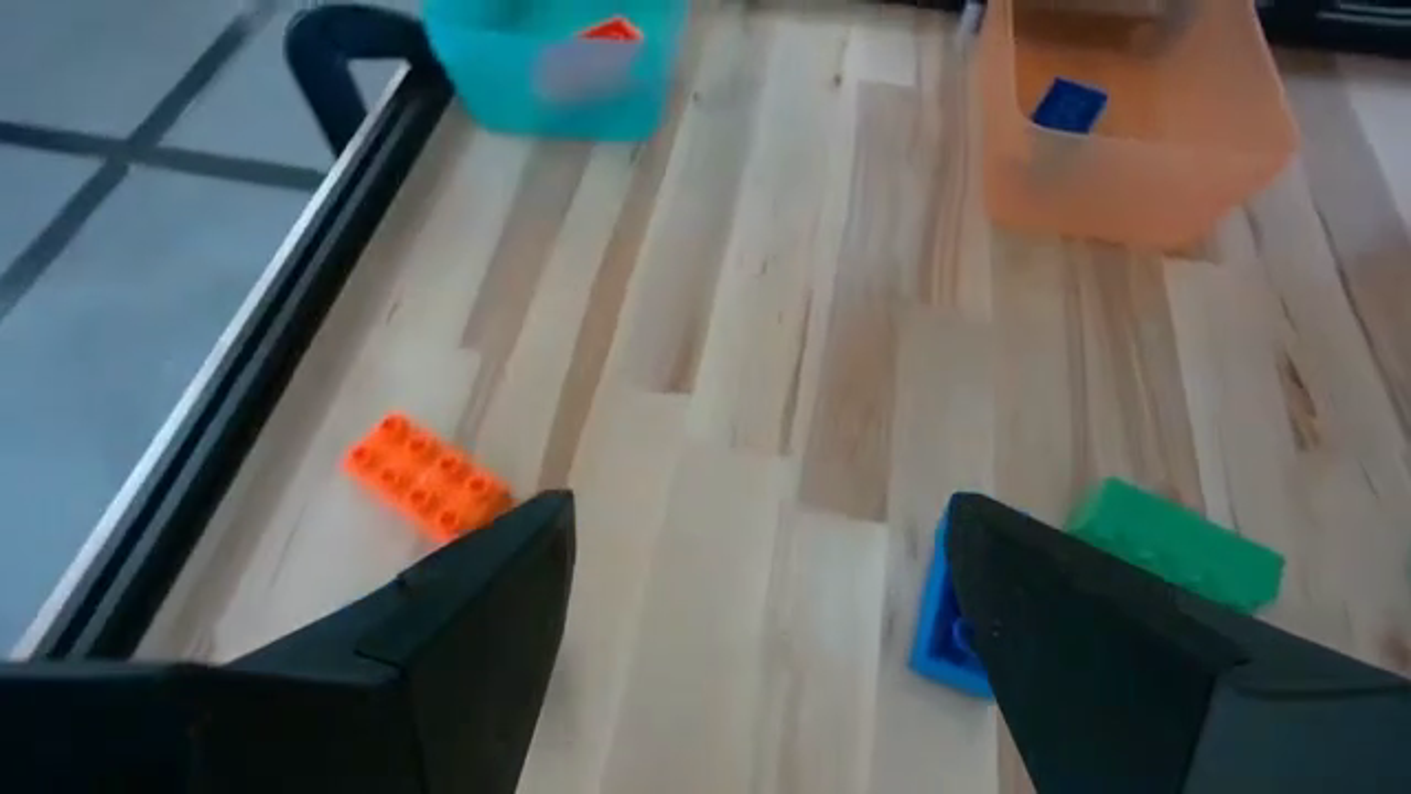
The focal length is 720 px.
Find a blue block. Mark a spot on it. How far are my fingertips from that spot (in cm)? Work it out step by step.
Where the fingertips would meet: at (776, 528), depth ≈ 11.0 cm
Blue block: at (1070, 106), depth ≈ 39.5 cm
Ahead = object depth - fingertip depth = 39.5 - 11.0 = 28.5 cm
Right of the fingertips ≈ 19.1 cm
Down from the fingertips ≈ -18.4 cm
Straight-line distance = sqrt(ahead^2 + right^2 + down^2) = sqrt(28.5^2 + 19.1^2 + (-18.4)^2) = 38.9 cm
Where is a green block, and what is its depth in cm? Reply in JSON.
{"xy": [1154, 532], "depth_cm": 26.0}
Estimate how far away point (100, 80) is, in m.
1.82
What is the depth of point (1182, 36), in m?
0.42
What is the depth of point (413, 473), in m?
0.28
